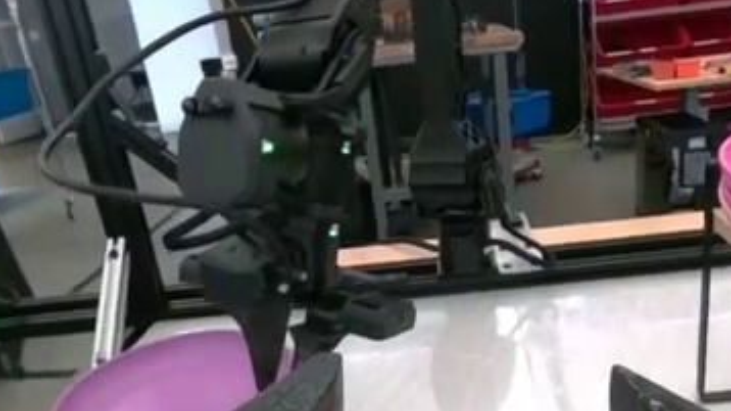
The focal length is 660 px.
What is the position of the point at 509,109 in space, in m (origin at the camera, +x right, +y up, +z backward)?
(0.590, 0.387, -2.707)

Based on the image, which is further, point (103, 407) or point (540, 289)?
point (540, 289)

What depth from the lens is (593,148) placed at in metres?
3.954

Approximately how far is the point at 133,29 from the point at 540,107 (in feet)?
8.684

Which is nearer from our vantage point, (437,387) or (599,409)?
(599,409)

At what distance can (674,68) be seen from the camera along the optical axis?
300.2 cm

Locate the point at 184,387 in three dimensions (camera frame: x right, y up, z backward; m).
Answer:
(-0.156, -0.158, -0.568)

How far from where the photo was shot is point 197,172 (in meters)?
0.394

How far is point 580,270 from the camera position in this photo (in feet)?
2.157

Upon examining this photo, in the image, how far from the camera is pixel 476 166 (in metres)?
0.664

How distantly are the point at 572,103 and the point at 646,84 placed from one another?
3.473ft

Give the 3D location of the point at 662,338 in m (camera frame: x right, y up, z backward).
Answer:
(0.248, -0.110, -0.529)

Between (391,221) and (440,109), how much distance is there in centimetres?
237.4

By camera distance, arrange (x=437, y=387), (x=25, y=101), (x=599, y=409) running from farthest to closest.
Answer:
(x=25, y=101), (x=437, y=387), (x=599, y=409)

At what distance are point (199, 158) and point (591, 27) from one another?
366.8cm

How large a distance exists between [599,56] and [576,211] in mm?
996

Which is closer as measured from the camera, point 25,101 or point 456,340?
point 456,340

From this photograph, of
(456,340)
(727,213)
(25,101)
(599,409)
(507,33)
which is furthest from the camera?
(25,101)

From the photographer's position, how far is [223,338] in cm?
60.6

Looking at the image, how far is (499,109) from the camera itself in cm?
269.1

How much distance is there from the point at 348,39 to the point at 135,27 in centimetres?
437.5

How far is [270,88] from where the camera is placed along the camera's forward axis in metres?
0.433

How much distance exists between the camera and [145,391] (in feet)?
1.859
